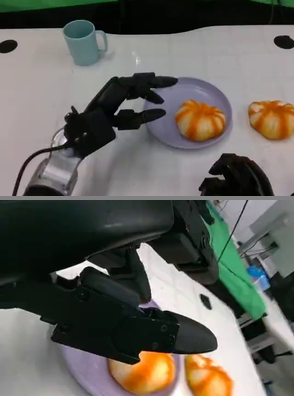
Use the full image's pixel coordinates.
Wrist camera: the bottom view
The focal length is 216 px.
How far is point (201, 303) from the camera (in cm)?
61.3
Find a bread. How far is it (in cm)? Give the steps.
Position in the image: (144, 372)
Edge pixels: (115, 380), (175, 365)
Size in the image = sqrt((175 - 115)^2 + (380 - 365)^2) = 62 px
True size ≈ 7.6 cm
Depth = focal length * true size / size in the image = 216 * 7.6 / 62 = 26.5 cm
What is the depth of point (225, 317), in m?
0.696
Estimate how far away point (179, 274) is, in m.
0.617
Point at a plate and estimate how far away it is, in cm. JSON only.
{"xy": [88, 378], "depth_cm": 23.4}
